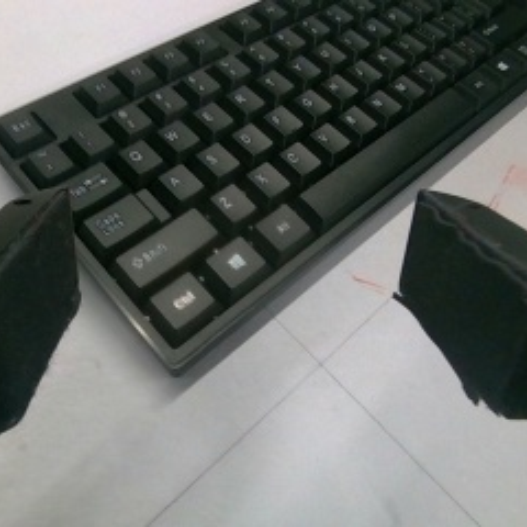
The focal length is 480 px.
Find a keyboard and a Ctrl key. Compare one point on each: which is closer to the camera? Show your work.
Keyboard: pixel (227, 150), depth: about 19.2 cm
Ctrl key: pixel (183, 306), depth: about 15.6 cm
Depths: 15.6 < 19.2
Closer: Ctrl key
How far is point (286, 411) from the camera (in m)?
0.159
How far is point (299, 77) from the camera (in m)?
0.218
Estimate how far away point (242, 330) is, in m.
0.173
